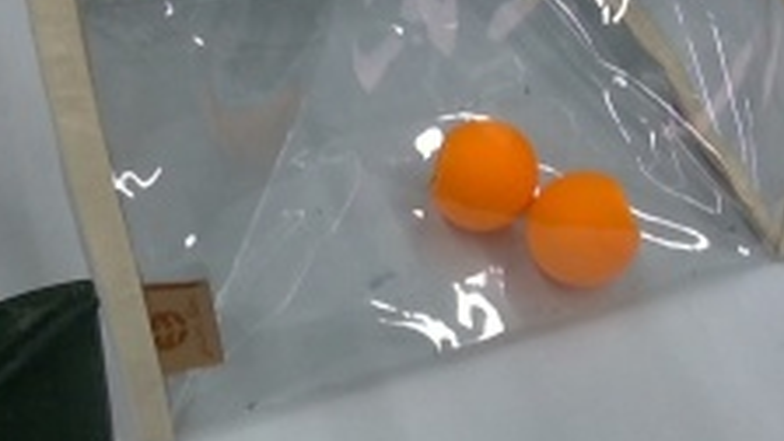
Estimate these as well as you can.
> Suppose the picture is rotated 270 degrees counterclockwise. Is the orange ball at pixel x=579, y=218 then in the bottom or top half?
bottom
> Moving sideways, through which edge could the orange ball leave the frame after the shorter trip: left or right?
right
